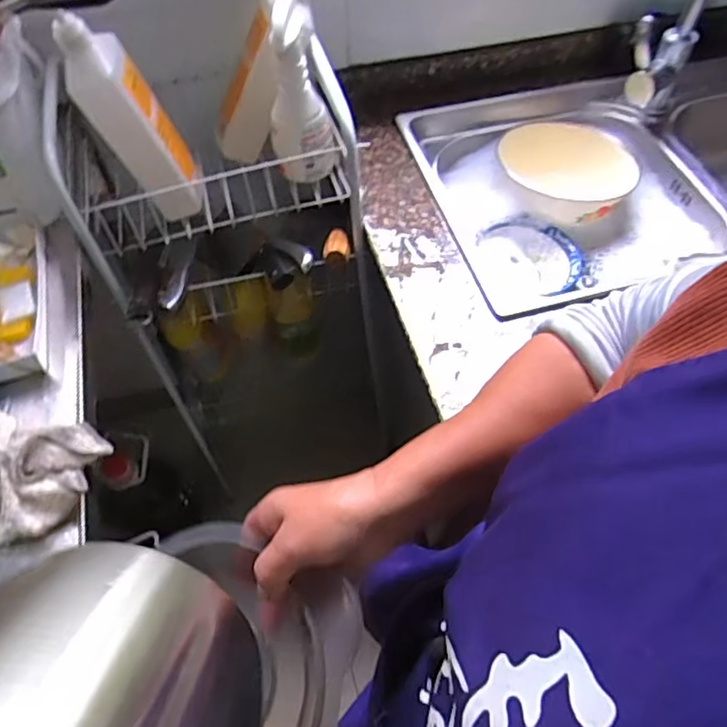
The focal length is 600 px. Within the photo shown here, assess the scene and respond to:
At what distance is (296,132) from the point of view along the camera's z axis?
29.05 inches

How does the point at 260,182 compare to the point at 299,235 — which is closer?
the point at 260,182

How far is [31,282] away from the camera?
64.3 cm

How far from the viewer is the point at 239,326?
1.093 metres

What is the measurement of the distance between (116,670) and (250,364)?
2.814 feet

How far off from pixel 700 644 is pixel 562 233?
0.744 meters

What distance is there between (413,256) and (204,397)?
55.3 cm

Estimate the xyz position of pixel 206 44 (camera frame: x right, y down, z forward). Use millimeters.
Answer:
(-218, -444, 836)

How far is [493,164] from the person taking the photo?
89.6 centimetres

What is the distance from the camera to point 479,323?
26.91 inches

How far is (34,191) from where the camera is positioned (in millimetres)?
659

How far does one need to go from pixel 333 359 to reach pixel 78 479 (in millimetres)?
623

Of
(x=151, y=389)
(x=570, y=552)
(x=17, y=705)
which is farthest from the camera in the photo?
(x=151, y=389)

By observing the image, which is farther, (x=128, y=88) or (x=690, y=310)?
(x=128, y=88)

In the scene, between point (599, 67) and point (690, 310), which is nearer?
point (690, 310)

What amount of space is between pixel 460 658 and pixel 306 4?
2.464 feet

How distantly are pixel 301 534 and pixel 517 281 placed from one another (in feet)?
1.961

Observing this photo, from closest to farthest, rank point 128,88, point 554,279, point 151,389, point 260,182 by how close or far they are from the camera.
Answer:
point 128,88, point 260,182, point 554,279, point 151,389

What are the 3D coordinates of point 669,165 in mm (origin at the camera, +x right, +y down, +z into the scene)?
(452, -293, 887)

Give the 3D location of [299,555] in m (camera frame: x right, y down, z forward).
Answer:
(-0.038, 0.113, 0.354)

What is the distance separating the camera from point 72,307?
64.9 centimetres

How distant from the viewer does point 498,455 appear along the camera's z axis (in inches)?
14.50

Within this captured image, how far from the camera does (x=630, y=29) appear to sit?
0.905m
